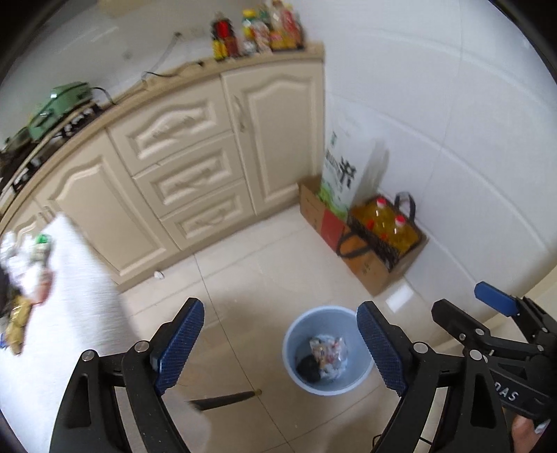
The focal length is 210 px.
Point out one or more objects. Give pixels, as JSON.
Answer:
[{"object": "beige worktop", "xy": [181, 72]}]

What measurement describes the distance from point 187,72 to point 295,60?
34.5cm

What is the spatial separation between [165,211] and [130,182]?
0.179 metres

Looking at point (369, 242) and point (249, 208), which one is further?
point (249, 208)

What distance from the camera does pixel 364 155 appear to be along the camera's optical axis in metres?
0.564

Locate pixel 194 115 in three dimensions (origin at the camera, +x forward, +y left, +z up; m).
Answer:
(0.528, 0.246, 0.372)

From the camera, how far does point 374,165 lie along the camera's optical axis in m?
0.590

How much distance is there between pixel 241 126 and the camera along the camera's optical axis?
2.082 feet

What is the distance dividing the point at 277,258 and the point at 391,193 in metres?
0.521

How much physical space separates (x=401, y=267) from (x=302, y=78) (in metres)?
0.722

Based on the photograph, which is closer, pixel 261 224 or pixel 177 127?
pixel 177 127

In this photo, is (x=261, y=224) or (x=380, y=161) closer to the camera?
(x=380, y=161)

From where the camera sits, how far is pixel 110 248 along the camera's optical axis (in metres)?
0.651

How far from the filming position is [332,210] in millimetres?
795

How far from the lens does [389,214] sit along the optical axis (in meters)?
0.683

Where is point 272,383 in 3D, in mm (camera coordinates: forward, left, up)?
(616, 18, -462)

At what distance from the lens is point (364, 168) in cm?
58.6

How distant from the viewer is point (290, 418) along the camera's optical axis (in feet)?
1.762
